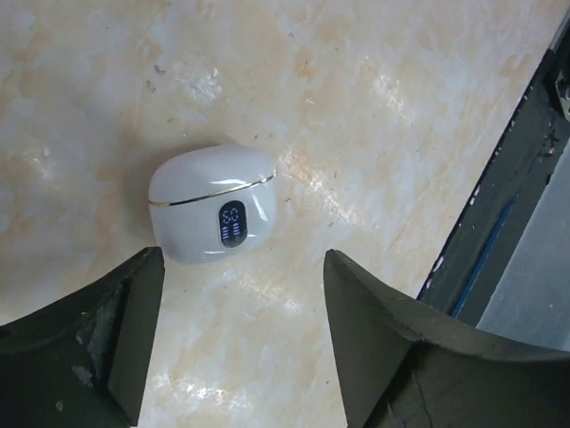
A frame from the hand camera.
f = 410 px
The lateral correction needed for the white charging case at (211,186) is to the left.
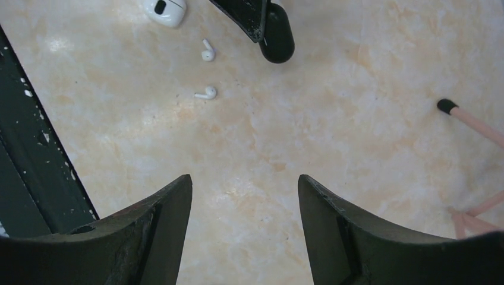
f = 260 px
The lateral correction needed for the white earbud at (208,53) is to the left.
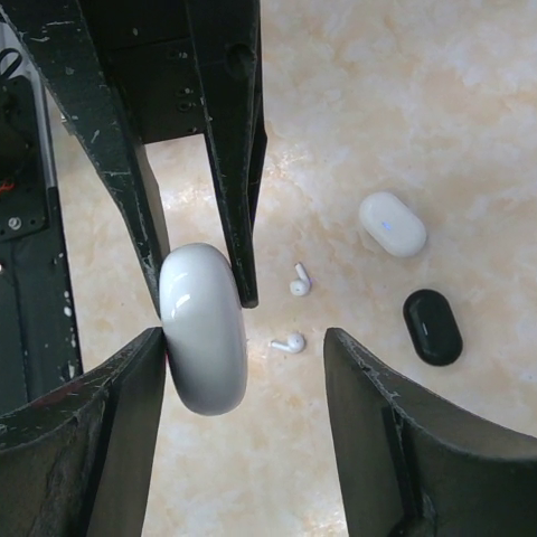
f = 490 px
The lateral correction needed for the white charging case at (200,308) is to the left.
